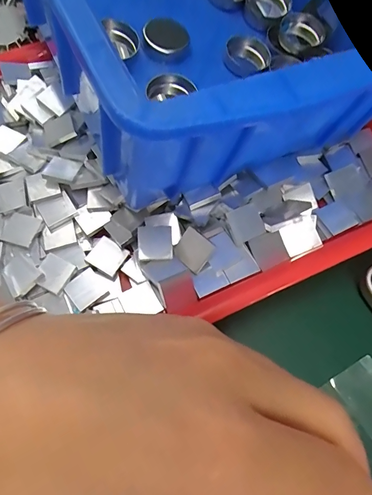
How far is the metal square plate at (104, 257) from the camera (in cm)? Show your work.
Edge pixels: (92, 247), (121, 266)
True size ≈ 2.2 cm
Size in the image = √((121 - 92)² + (266 - 247)²) = 35 px
Focal length ≈ 350 px
Depth = focal length × true size / size in the image = 350 × 2.2 / 35 = 22.0 cm
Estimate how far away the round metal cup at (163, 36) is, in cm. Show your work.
Edge pixels: (143, 36), (189, 36)
True size ≈ 3.1 cm
Size in the image = 189 - 143 = 46 px
Depth = focal length × true size / size in the image = 350 × 3.1 / 46 = 23.6 cm
